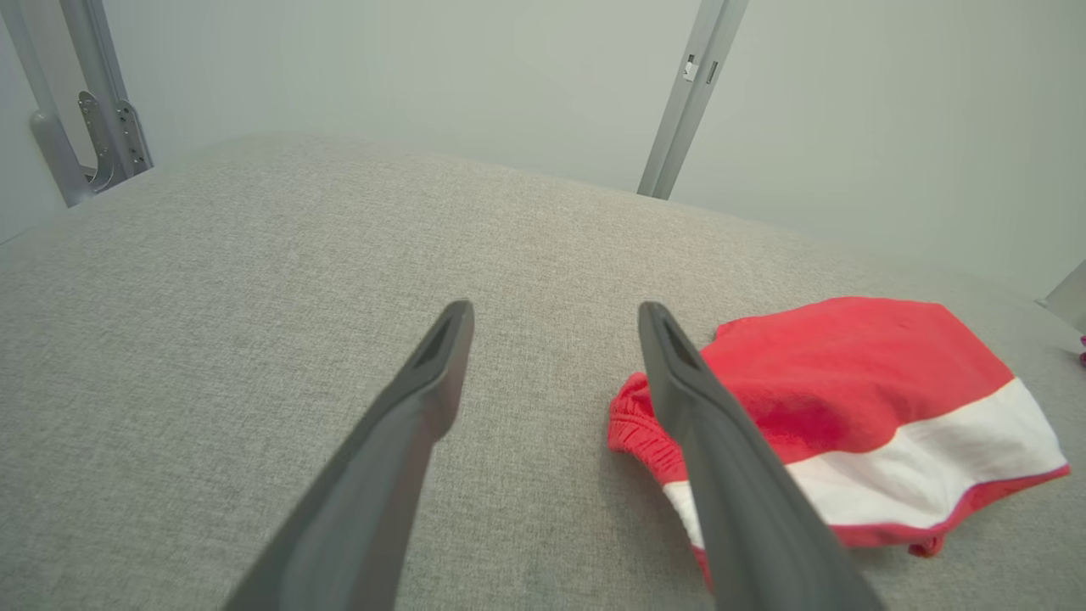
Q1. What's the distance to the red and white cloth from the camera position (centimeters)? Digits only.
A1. 16.8

